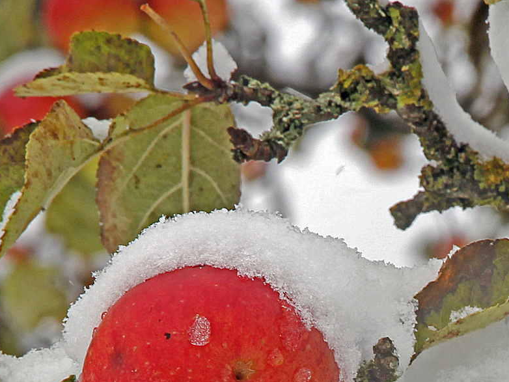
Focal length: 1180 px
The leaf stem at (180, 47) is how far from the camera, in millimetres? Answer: It's about 318 mm away.
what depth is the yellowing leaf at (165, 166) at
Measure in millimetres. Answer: Looks like 344 mm.
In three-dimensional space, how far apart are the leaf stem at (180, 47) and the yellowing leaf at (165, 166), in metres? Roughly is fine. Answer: approx 0.04 m
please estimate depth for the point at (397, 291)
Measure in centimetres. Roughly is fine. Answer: Depth: 29 cm.
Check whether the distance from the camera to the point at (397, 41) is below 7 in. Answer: no
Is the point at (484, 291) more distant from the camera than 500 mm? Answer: no
